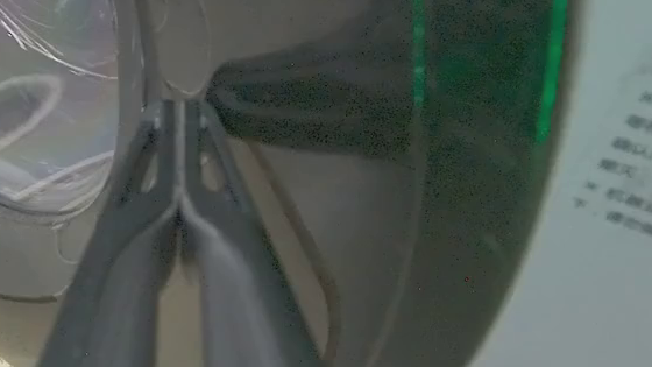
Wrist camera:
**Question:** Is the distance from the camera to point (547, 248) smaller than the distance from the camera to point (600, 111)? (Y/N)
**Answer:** N

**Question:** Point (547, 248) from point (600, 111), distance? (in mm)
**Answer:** 46 millimetres

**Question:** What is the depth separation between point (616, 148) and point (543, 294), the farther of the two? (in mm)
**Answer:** 39 millimetres

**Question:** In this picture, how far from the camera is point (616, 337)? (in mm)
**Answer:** 185 millimetres

